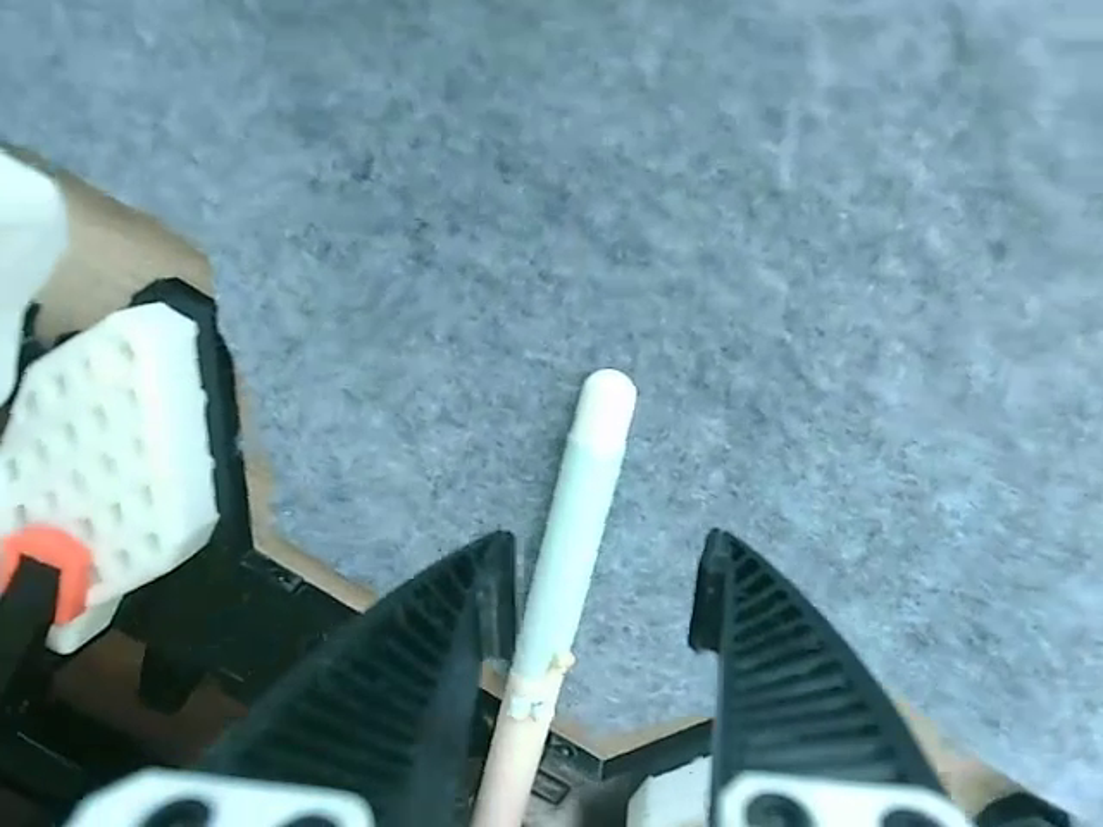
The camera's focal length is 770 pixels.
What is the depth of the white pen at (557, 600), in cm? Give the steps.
Actual span: about 1.2 cm
Opposite edges: (530, 594), (583, 607)
Span in pixels = sqrt((583 - 530)^2 + (607 - 594)^2) = 55 px
Depth = focal length * actual span / span in pixels = 770 * 1.2 / 55 = 16.8 cm
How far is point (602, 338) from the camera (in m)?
0.162
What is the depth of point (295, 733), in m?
0.084
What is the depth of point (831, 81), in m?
0.144
